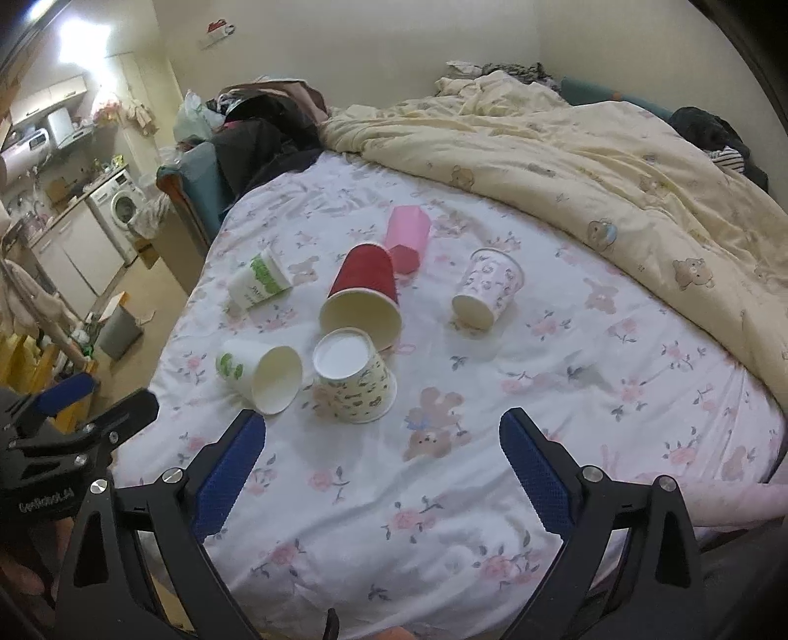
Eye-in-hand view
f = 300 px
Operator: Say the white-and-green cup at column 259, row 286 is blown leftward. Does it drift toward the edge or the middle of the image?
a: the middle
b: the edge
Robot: b: the edge
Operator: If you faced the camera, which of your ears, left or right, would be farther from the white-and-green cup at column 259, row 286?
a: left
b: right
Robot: a: left
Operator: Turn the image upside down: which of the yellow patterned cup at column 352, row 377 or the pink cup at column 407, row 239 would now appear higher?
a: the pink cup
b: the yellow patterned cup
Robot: b: the yellow patterned cup
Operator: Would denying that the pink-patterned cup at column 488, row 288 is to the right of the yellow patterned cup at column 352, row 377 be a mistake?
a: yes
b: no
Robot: a: yes
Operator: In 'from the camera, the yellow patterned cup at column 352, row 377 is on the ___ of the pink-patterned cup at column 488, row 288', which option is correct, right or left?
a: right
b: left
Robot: b: left
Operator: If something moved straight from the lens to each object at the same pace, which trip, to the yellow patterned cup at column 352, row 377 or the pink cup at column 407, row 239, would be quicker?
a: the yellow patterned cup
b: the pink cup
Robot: a: the yellow patterned cup
